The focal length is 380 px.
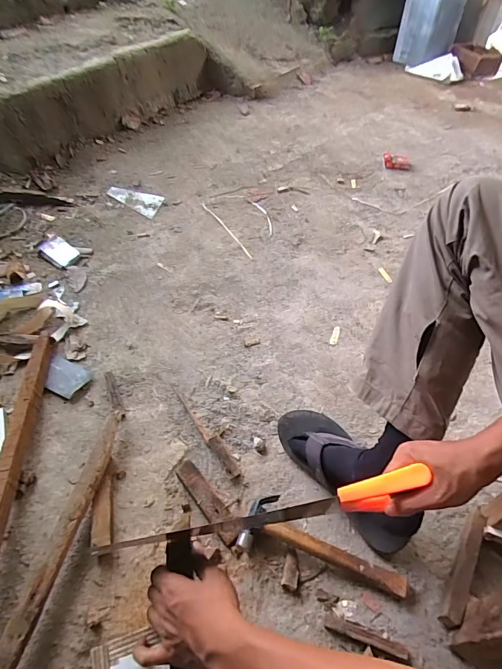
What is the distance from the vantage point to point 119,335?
84.9 cm

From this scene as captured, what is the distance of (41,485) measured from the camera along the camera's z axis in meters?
0.637

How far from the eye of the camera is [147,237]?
1088 mm

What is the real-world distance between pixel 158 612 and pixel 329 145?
1582 mm

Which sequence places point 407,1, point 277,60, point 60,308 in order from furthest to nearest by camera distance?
1. point 407,1
2. point 277,60
3. point 60,308

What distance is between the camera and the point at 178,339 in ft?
2.793

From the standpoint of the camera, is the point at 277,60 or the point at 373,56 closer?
the point at 277,60

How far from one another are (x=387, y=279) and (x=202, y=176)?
71.7 centimetres

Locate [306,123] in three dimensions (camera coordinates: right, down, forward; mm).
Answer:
(237, -897, 1624)

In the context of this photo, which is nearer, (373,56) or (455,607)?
(455,607)

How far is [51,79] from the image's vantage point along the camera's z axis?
4.152ft

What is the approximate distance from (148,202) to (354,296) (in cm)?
70.3

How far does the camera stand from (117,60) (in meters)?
1.391

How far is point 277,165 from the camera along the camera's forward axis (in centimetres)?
138.4

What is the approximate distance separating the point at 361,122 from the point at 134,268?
127.2 cm

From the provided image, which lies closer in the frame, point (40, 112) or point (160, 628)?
point (160, 628)

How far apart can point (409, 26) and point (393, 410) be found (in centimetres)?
248.0

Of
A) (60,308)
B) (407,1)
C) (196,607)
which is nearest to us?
(196,607)

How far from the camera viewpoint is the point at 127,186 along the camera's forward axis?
122.4cm

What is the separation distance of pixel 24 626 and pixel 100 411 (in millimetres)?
334

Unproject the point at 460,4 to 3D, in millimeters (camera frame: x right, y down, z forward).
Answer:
(1125, -1775, 2053)

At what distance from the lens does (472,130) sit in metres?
1.659

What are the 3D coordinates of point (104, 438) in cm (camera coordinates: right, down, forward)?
(-24.9, 17.7, 64.9)
